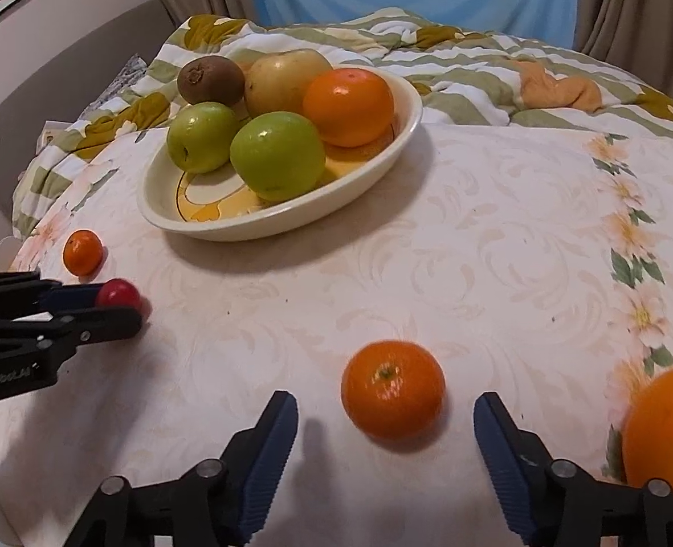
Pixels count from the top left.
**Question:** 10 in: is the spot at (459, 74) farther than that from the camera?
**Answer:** Yes.

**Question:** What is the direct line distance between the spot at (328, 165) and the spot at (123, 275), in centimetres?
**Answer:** 16.0

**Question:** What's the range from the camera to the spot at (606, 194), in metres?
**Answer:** 0.172

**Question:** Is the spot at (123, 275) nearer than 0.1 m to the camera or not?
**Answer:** No.

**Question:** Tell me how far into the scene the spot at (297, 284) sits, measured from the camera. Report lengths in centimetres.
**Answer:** 17.5

